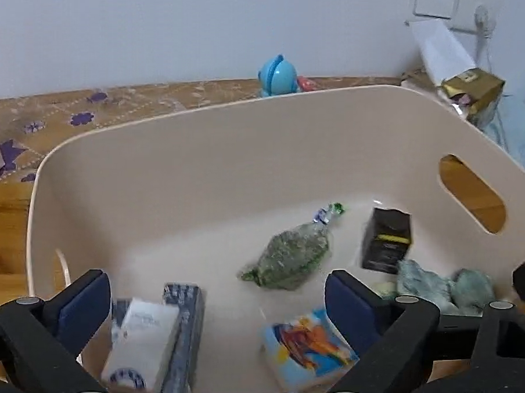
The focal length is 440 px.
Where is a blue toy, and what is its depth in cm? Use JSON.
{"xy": [278, 76], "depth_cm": 49.6}
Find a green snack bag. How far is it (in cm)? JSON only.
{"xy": [287, 255], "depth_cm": 31.4}
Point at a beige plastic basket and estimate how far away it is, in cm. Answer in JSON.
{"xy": [336, 119], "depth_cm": 33.7}
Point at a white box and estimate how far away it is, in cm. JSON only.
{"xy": [141, 342], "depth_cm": 24.3}
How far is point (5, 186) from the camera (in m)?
0.423
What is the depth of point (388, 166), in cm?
36.6
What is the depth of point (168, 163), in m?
0.310
